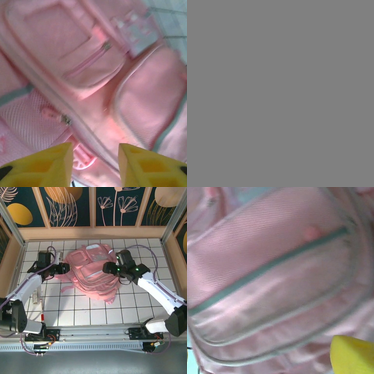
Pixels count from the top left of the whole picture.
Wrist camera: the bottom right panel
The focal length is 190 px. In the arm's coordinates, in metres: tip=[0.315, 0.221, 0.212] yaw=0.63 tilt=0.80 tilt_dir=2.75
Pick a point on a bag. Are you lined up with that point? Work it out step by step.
Bag: pixel (267, 264)
Going straight down, the gripper lands at: (310, 329)
Offset right in the image ≈ -0.038 m
Offset up in the image ≈ 0.068 m
Image right, in the arm's axes = (cos(yaw), sin(yaw)) = (cos(0.63), sin(0.63)) = (0.808, 0.589)
Image up, in the arm's axes = (-sin(yaw), cos(yaw)) = (-0.589, 0.808)
Move = offset right · image right + offset up · image up = -0.038 · (0.808, 0.589) + 0.068 · (-0.589, 0.808) = (-0.071, 0.033) m
New position = tip + move = (0.315, 0.221) + (-0.071, 0.033) = (0.244, 0.254) m
Length of the move = √((-0.071)² + 0.033²) = 0.078 m
Lined up (within 0.02 m)? 0.078 ≥ 0.02, so no
